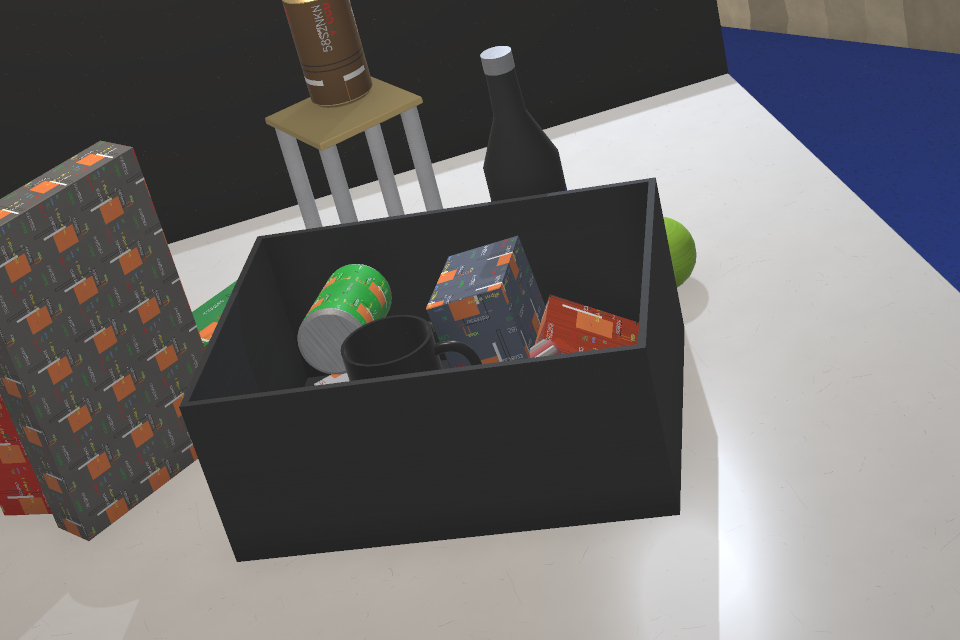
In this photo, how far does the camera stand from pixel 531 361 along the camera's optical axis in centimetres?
140.3

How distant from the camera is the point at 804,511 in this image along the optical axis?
1.43 meters

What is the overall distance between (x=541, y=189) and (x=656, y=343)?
274 millimetres

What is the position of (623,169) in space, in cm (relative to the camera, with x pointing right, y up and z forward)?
(17.0, 17.9, 205.3)

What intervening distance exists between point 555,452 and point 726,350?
29.3 centimetres

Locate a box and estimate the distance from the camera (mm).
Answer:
(94, 338), 1591 mm

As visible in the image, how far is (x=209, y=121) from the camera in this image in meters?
2.14

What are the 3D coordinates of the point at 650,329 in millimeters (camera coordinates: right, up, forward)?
(141, -8, 1431)

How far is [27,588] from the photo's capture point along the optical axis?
1587 mm

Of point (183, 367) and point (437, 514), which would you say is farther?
point (183, 367)

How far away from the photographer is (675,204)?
6.392 feet

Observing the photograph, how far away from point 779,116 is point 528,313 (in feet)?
8.56

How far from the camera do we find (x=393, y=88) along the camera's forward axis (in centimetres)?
179.5

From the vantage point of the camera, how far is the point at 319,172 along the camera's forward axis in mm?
2199

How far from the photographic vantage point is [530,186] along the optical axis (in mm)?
1670

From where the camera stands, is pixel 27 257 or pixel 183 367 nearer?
pixel 27 257

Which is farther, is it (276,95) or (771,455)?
(276,95)

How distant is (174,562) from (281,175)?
0.74m
